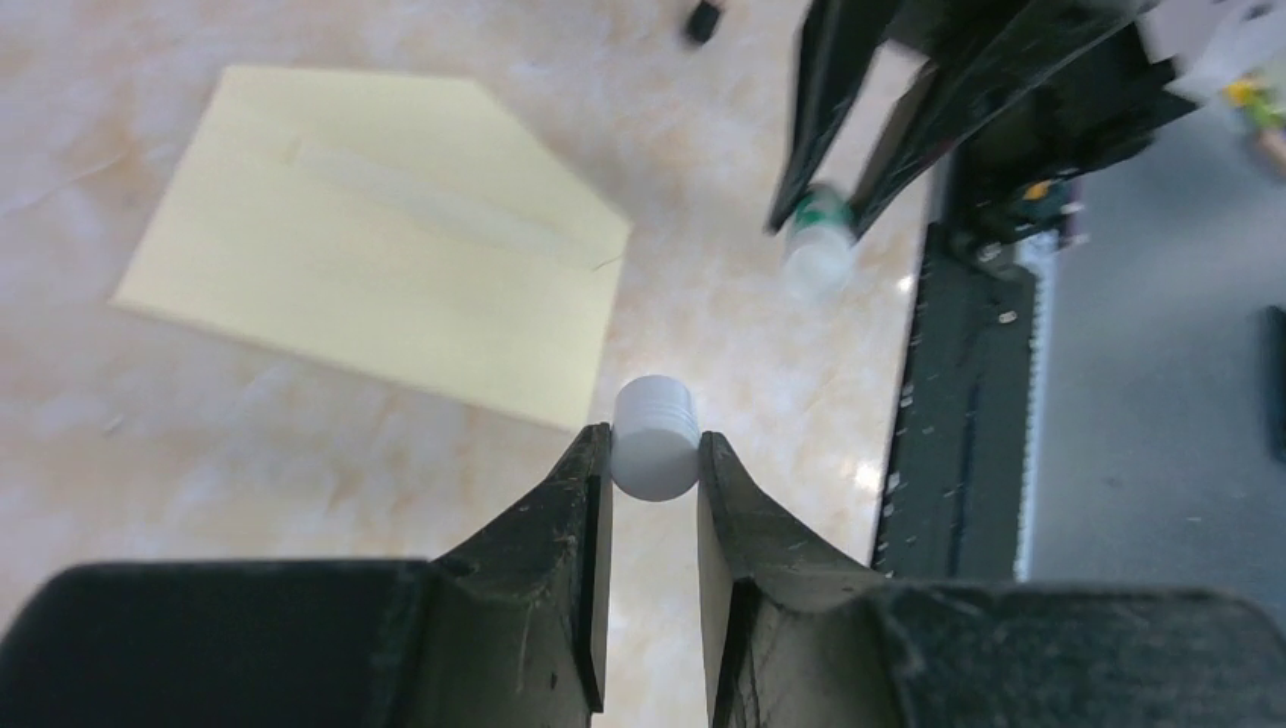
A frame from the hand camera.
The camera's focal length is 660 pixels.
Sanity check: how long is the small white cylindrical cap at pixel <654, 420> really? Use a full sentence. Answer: The real-world length of the small white cylindrical cap at pixel <654, 420> comes to approximately 28 mm.
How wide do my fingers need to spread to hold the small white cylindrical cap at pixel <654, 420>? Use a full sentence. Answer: The small white cylindrical cap at pixel <654, 420> measures 17 mm across.
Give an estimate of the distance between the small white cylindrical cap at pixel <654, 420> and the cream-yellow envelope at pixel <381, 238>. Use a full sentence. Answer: Between the small white cylindrical cap at pixel <654, 420> and the cream-yellow envelope at pixel <381, 238>, the distance is 253 mm.
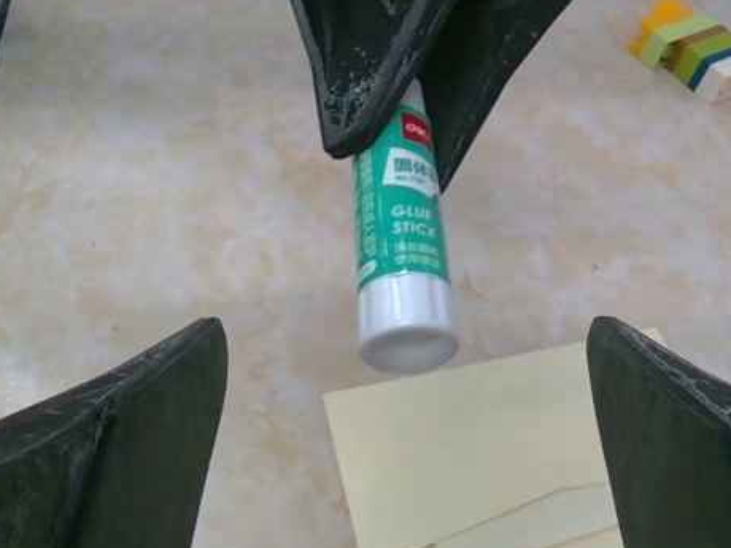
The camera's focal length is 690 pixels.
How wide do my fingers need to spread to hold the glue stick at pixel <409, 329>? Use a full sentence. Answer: The glue stick at pixel <409, 329> measures 17 mm across.
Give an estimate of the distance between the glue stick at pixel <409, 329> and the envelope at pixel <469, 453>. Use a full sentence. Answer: Between the glue stick at pixel <409, 329> and the envelope at pixel <469, 453>, the distance is 267 mm.
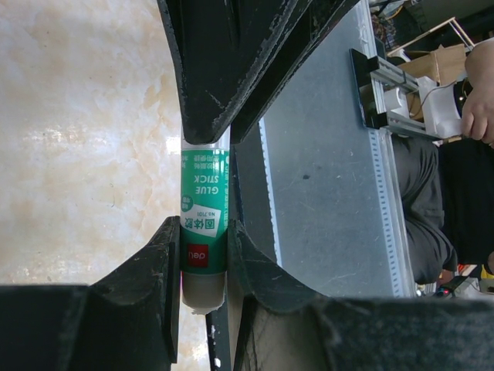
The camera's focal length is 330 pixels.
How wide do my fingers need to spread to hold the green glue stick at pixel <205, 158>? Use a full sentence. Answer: The green glue stick at pixel <205, 158> measures 18 mm across.
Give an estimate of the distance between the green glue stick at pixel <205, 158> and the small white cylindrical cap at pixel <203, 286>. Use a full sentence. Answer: Between the green glue stick at pixel <205, 158> and the small white cylindrical cap at pixel <203, 286>, the distance is 49 mm.
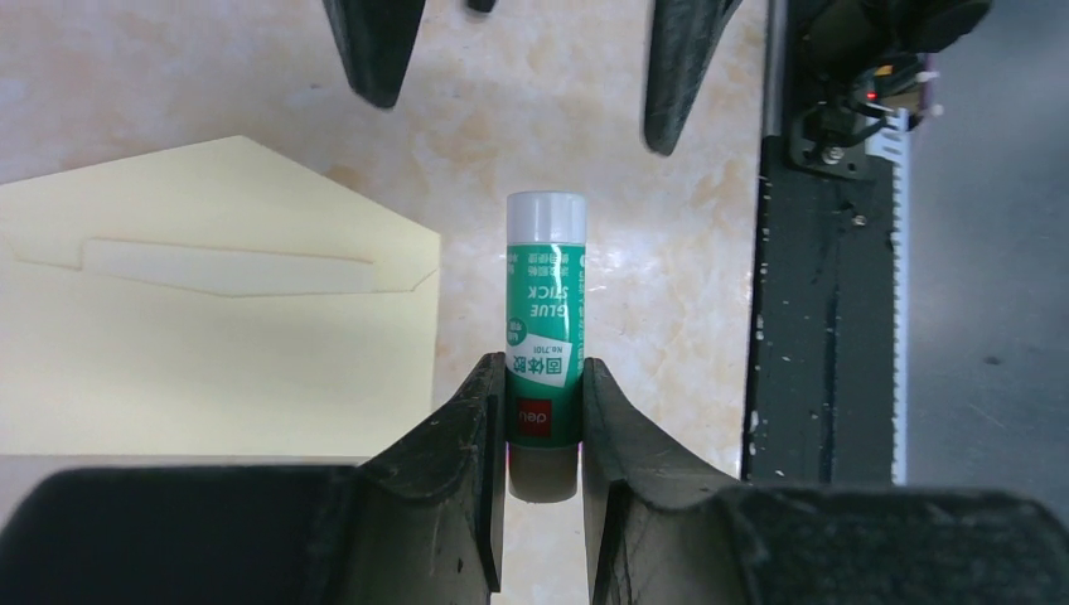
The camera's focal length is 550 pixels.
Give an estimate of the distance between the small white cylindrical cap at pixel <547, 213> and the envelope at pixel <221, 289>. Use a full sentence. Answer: Between the small white cylindrical cap at pixel <547, 213> and the envelope at pixel <221, 289>, the distance is 239 mm.
